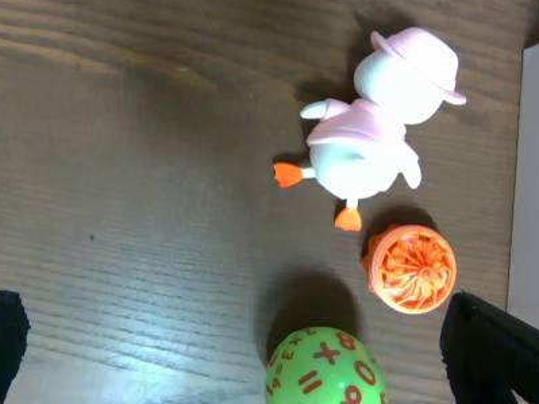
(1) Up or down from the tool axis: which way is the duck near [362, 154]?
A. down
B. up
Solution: A
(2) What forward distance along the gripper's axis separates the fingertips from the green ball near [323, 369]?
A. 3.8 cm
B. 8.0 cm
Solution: B
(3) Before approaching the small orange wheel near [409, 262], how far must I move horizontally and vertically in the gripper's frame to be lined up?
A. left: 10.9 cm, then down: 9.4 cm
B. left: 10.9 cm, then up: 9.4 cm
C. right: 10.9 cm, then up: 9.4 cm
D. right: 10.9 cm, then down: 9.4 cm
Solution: D
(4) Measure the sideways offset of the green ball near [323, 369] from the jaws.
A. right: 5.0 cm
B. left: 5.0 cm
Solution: A
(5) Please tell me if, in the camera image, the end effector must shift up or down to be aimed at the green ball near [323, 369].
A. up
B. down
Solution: B
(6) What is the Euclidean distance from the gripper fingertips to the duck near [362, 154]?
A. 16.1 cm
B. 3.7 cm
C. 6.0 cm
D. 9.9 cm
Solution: A
